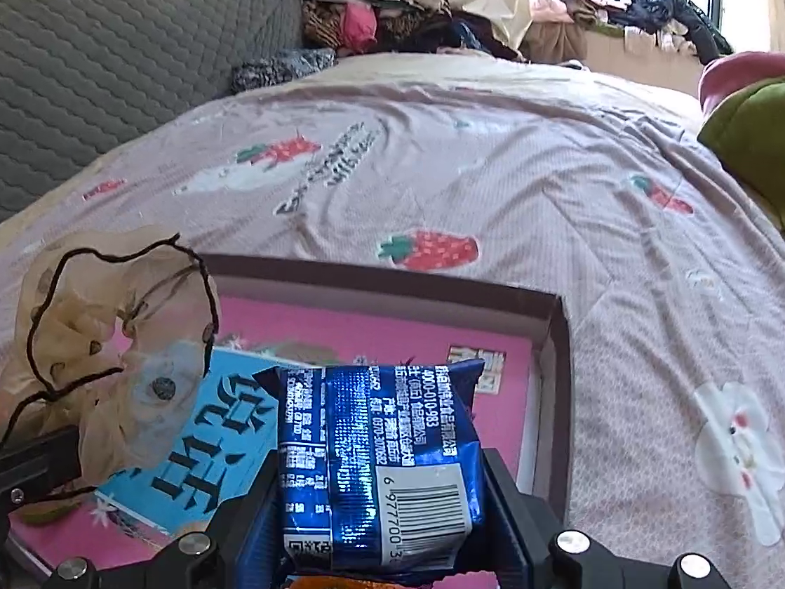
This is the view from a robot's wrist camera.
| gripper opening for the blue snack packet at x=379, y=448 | 49 millimetres |
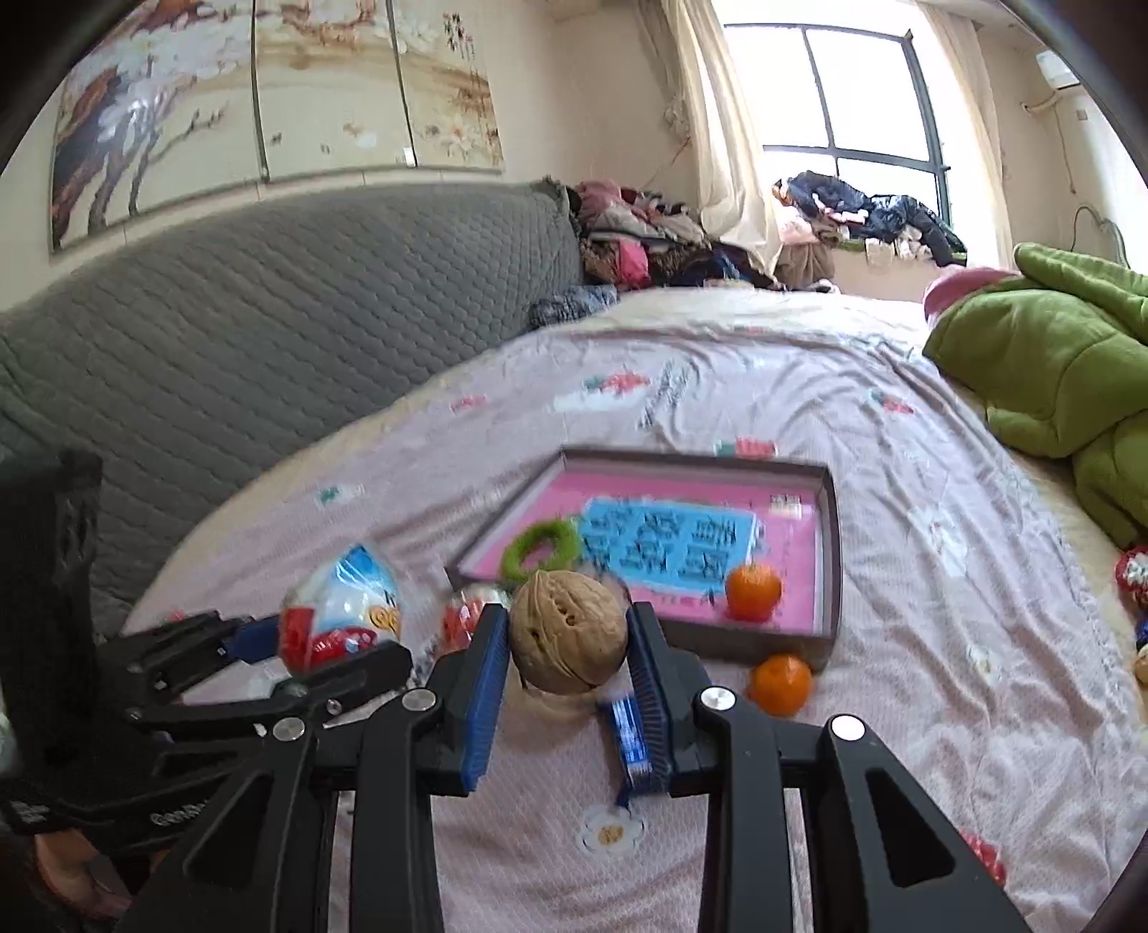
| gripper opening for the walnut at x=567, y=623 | 30 millimetres |
